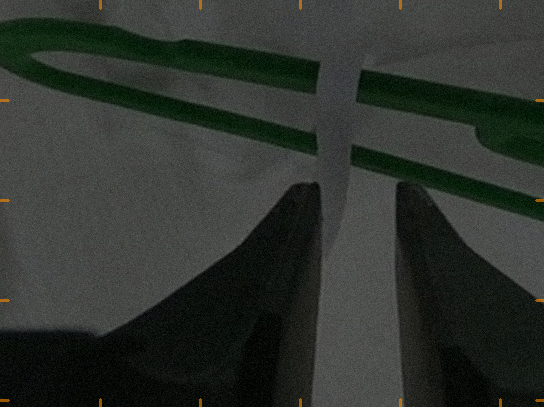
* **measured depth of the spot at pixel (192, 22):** 9.5 inches.
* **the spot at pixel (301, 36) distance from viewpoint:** 10.4 inches.
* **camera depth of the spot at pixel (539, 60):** 10.6 inches.
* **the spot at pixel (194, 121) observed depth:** 10.2 inches.
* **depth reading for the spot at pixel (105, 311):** 11.1 inches.
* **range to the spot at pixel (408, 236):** 4.7 inches.
